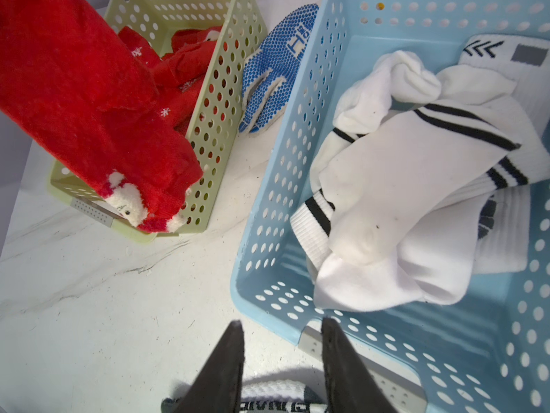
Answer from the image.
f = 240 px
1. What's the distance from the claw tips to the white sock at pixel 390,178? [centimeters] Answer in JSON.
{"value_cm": 12.6}
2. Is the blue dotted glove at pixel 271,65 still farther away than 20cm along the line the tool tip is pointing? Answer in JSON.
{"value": true}
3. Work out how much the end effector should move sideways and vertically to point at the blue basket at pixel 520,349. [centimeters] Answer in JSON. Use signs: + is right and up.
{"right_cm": 16.6, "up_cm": -7.2}
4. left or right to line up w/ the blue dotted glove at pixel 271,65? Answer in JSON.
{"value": "left"}
